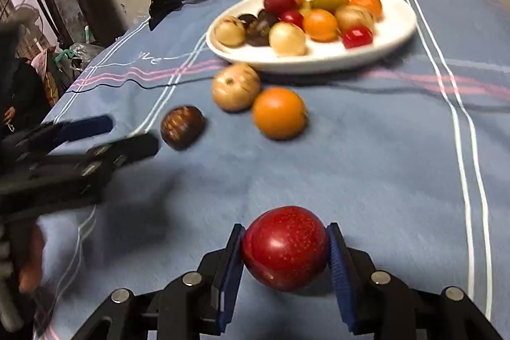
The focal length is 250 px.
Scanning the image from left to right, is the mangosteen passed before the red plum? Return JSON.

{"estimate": "yes"}

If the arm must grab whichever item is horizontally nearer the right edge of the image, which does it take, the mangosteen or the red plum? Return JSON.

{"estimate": "the red plum"}

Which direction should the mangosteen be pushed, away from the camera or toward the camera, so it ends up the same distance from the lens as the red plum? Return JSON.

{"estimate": "toward the camera"}

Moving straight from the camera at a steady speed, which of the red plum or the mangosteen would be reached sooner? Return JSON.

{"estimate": "the red plum"}

